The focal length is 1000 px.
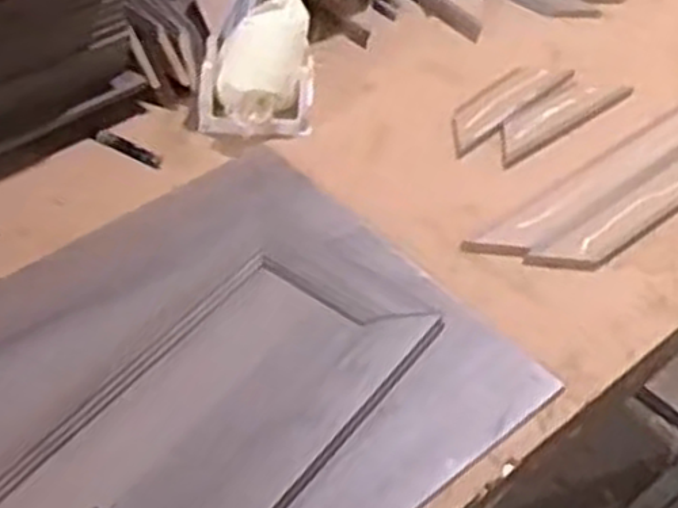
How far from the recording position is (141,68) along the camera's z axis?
0.959 metres

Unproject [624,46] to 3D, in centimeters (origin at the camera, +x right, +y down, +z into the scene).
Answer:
(31.1, -22.6, 110.1)

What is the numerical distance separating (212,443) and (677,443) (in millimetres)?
1229

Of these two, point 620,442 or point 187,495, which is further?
point 620,442

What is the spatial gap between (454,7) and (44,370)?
636 millimetres

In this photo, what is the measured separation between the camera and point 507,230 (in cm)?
89.7

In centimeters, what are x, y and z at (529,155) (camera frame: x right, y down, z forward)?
(18.1, -9.4, 96.0)

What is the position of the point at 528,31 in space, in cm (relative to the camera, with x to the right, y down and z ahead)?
(20.8, -24.5, 110.8)

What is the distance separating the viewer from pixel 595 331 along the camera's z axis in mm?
824

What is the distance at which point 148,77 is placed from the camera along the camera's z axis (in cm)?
92.9

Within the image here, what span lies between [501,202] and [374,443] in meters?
0.297

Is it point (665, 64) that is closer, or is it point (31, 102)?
point (31, 102)

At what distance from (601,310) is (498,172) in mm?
178

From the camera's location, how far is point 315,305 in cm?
80.0

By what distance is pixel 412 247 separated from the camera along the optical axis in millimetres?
884

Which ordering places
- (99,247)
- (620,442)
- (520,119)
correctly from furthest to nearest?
(620,442)
(520,119)
(99,247)

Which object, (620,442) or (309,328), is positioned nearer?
(309,328)

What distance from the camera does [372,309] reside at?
79.7cm

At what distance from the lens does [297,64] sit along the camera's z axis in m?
0.954

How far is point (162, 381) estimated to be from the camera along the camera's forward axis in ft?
2.428

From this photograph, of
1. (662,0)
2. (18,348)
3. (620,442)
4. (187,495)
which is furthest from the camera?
(620,442)

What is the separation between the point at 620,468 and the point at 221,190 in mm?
1057

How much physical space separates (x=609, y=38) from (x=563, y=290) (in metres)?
0.388
